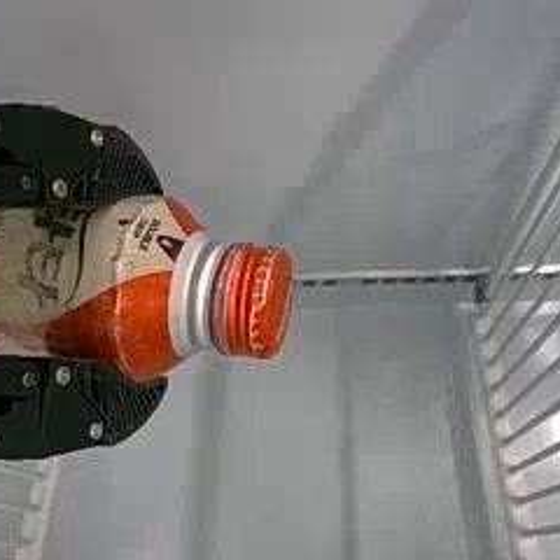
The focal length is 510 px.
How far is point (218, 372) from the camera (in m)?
0.36
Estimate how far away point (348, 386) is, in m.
0.35
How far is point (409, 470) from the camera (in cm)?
32.8
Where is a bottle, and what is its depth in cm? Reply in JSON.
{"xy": [108, 285], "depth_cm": 13.5}
